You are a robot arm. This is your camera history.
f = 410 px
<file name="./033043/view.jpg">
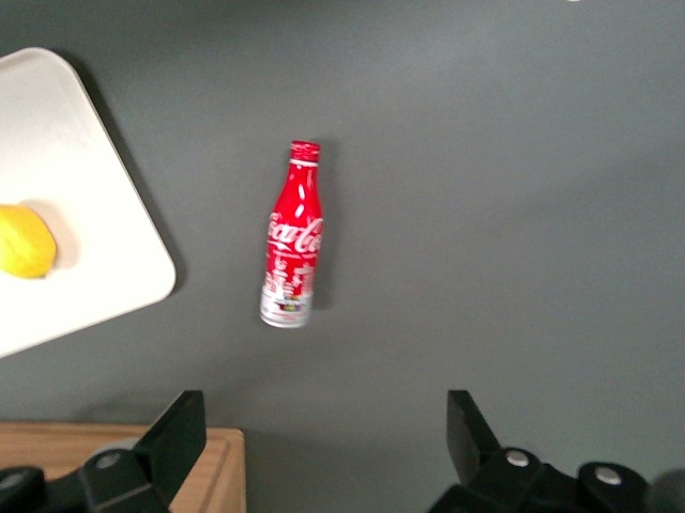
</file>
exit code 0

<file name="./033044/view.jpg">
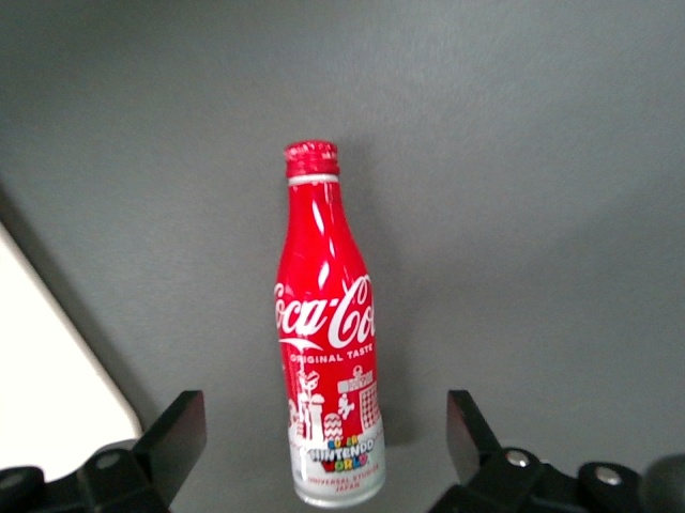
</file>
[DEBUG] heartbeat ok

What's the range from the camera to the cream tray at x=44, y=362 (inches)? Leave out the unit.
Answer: 10.0
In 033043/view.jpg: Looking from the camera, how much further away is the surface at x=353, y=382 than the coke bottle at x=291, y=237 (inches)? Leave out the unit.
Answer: 4.1
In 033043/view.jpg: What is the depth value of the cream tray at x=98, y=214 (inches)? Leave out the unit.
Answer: 17.0
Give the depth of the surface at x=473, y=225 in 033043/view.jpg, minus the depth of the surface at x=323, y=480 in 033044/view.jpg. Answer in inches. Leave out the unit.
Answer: 9.6
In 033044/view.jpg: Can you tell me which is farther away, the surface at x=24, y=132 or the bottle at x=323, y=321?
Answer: surface at x=24, y=132
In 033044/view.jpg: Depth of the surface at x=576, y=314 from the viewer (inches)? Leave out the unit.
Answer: 9.6
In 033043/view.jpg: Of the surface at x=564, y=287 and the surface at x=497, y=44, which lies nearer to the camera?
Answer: surface at x=497, y=44
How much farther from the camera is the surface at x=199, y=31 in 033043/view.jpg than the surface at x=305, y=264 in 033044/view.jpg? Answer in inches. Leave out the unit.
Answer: 7.4
